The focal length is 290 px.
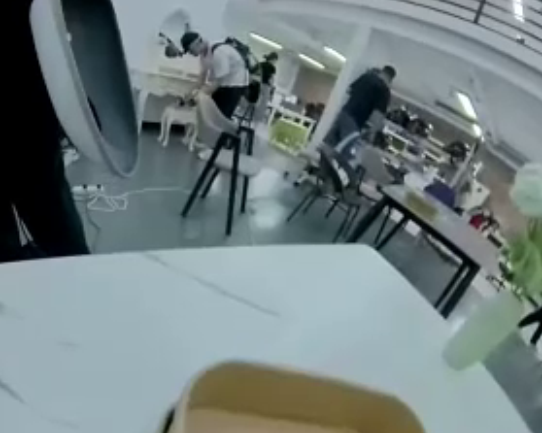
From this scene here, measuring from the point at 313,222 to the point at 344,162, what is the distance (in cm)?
61.3

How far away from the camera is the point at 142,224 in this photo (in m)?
1.746

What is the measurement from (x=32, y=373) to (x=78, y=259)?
0.139m

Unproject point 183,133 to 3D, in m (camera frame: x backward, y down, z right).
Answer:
(-3.643, -1.073, -1.027)

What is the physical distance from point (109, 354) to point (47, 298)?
0.267 feet

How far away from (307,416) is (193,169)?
288.3 cm

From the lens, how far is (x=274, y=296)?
12.94 inches

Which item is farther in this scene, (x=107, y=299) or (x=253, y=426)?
(x=107, y=299)

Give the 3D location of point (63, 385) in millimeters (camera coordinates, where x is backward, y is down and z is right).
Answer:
(-137, 107, -135)

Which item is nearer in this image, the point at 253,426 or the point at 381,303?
the point at 253,426

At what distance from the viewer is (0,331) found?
0.146 metres

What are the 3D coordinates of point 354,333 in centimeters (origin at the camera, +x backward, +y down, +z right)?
(-33.2, 12.9, 10.3)

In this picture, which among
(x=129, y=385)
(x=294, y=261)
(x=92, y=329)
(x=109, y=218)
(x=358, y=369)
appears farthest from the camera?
(x=109, y=218)

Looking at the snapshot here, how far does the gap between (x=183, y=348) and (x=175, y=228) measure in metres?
1.727

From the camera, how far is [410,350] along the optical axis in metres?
0.354

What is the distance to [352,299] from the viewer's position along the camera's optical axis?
394 mm

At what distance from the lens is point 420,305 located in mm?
477

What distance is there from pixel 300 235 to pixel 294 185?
1.261 m

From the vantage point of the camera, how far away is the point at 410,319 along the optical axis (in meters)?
0.422

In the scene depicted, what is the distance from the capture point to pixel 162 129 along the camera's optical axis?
3.386 m

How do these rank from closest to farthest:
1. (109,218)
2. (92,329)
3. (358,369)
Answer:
1. (92,329)
2. (358,369)
3. (109,218)

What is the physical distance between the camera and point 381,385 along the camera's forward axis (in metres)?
0.276

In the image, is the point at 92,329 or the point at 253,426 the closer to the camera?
the point at 253,426
